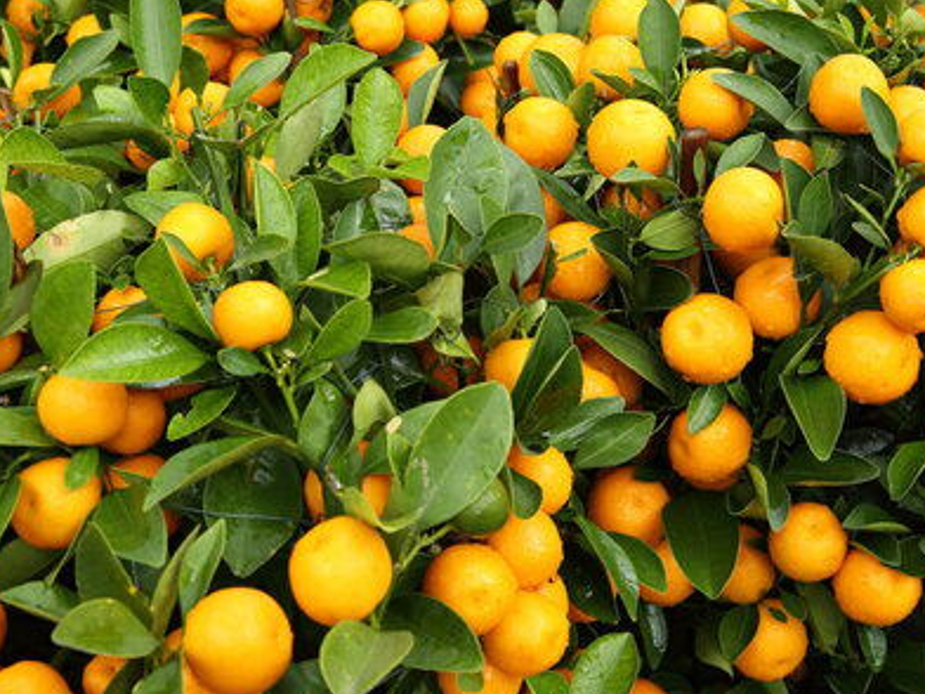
In this image, which is closer: the spot at pixel <850, 551> or the green leaf at <454, 456>?
green leaf at <454, 456>
Estimate the real-world distance between the green leaf at <454, 456> and the spot at pixel <357, 440>. Use centimeters. Digits only.
4.4
The spot at pixel <64, 404> is how far from the spot at pixel <534, 539>? Use centimeters. Digits only.
19.3
For this image, determine the depth of the spot at pixel <534, 539>. Use centimeters. Digits only.
57.6
Report the depth value at the spot at pixel <64, 404>. Use centimeters. Digits only.
53.9
From the camera, how far is the spot at pixel <357, 440>? Use centimeters. Digits only.
55.4
